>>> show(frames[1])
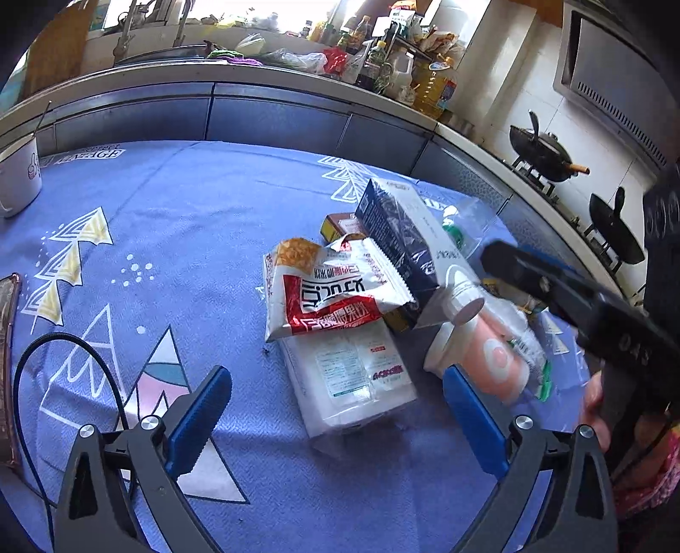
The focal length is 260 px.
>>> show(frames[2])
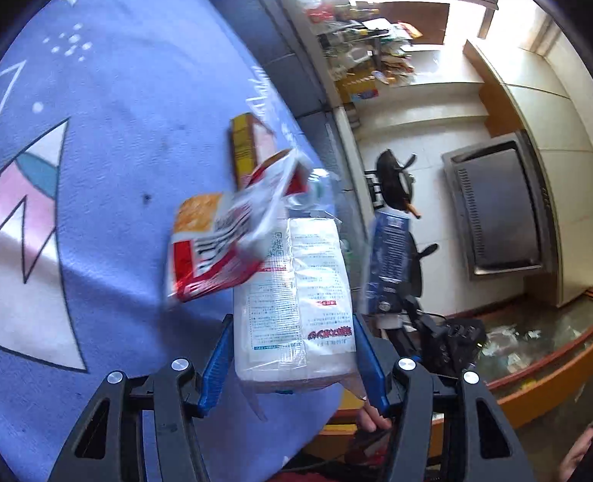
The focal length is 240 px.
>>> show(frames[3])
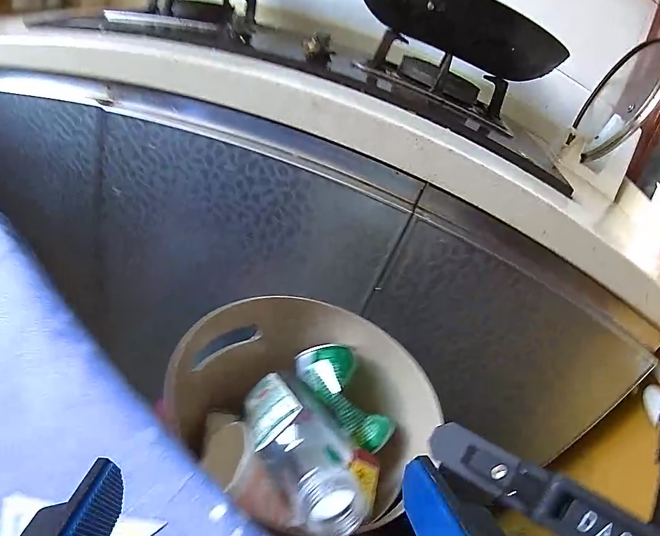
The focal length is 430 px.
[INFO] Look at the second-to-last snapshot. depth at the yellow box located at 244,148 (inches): 8
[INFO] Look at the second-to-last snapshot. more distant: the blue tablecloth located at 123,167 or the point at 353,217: point at 353,217
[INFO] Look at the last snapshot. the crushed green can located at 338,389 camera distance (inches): 13
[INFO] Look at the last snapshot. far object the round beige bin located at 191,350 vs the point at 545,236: point at 545,236
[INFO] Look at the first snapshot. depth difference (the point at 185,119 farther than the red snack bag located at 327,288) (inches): 10
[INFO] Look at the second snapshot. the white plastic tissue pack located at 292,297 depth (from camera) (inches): 4
